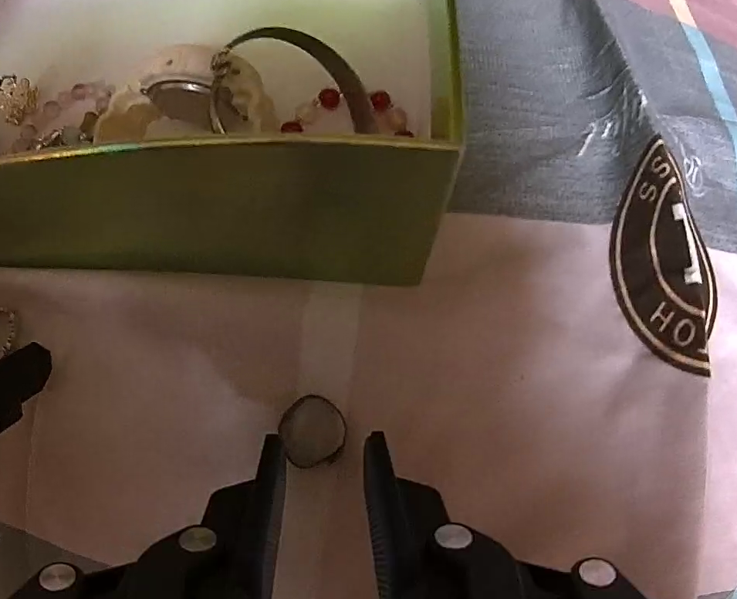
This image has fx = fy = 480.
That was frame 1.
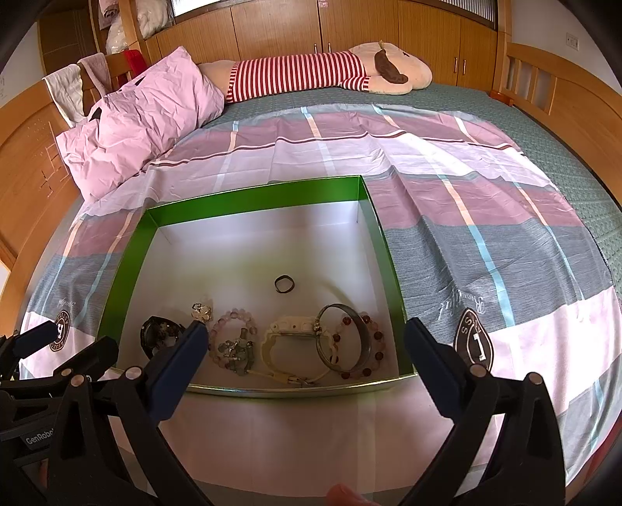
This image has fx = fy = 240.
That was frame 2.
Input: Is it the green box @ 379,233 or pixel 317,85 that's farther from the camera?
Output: pixel 317,85
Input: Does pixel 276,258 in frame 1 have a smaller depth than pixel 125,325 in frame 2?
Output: Yes
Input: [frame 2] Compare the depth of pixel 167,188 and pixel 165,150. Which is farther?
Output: pixel 165,150
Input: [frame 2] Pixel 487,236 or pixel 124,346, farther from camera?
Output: pixel 487,236
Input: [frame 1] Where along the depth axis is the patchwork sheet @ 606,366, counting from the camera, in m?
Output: 0.138
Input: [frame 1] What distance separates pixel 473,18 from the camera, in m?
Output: 0.186
